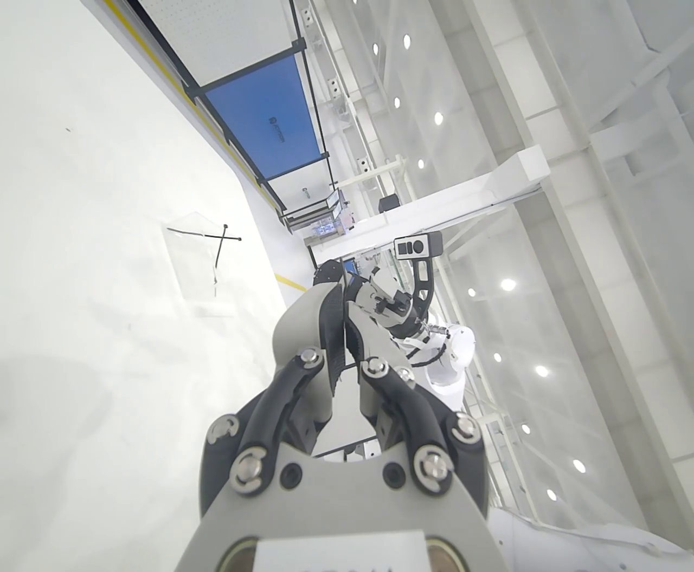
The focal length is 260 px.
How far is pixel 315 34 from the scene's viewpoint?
151.18 inches

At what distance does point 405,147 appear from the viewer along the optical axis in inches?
169.23

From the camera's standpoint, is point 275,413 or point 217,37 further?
point 217,37

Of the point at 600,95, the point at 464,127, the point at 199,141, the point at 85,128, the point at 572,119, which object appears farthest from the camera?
the point at 464,127

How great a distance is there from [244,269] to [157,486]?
376 mm

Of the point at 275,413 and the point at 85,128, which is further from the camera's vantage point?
the point at 85,128

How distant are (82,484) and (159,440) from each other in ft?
0.198

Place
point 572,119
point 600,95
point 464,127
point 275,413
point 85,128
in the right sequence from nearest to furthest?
point 275,413 < point 85,128 < point 600,95 < point 572,119 < point 464,127

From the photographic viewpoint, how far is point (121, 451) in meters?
0.160

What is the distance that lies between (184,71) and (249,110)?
21.53 inches

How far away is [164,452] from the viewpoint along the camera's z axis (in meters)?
0.190

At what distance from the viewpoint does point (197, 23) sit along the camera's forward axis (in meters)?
1.477

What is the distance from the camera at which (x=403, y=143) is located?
4.308 meters

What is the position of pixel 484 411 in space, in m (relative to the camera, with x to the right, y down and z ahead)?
(2.653, 2.061, 4.583)

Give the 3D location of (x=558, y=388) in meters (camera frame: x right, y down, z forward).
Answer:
(2.743, 1.102, 3.077)

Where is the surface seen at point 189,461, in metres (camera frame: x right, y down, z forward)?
(-0.131, 0.138, 0.209)

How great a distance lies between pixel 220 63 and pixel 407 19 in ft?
10.391

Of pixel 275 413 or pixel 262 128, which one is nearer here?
pixel 275 413

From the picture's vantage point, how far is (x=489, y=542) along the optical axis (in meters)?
0.047

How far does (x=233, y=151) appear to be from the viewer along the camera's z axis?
103.59 inches

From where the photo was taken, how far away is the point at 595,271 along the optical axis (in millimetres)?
2167

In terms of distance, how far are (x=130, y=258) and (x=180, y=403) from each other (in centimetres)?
14.2

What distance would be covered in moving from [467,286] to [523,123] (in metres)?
2.468
